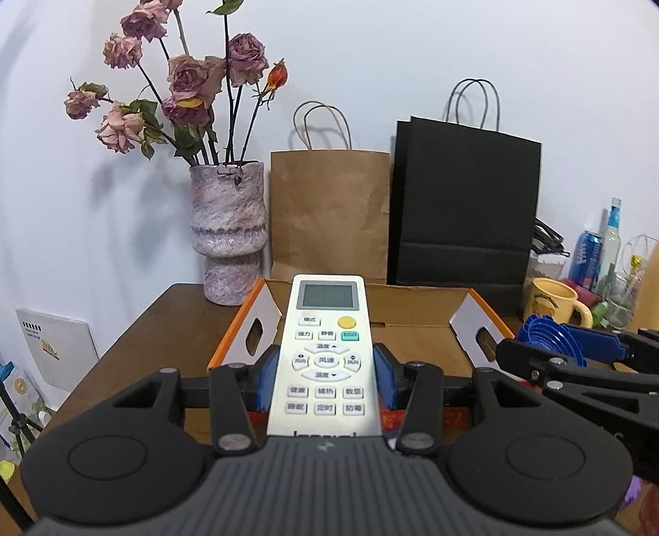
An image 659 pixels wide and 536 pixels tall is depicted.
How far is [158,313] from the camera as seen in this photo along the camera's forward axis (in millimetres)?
479

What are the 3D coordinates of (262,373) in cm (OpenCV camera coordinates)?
(-2.4, 3.8, 10.8)

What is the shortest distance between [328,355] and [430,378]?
0.062m

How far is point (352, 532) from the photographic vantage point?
1.39 inches

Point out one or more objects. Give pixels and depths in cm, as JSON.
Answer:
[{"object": "orange cardboard box", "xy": [413, 329], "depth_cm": 47.5}, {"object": "blue lid", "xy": [547, 340], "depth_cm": 14.9}, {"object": "white air-conditioner remote", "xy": [327, 355], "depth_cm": 14.3}, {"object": "black paper bag", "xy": [463, 208], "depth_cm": 46.6}, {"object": "brown paper bag", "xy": [329, 216], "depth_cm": 51.7}]

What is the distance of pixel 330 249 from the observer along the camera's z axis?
20.79 inches

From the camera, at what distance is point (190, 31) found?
0.445m

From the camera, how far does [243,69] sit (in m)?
0.325

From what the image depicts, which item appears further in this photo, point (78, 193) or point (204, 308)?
point (78, 193)

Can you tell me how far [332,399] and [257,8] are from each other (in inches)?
25.70

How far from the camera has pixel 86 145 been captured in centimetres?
51.8

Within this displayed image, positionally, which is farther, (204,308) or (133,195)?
(133,195)

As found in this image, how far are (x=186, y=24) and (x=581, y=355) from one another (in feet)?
2.508

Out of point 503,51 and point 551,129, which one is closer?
point 503,51

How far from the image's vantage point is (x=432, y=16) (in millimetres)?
437

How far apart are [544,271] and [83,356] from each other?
1.214 metres

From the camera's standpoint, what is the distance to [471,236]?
479 millimetres

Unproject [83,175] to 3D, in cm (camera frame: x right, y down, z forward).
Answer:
(-57.7, -22.2, 54.2)
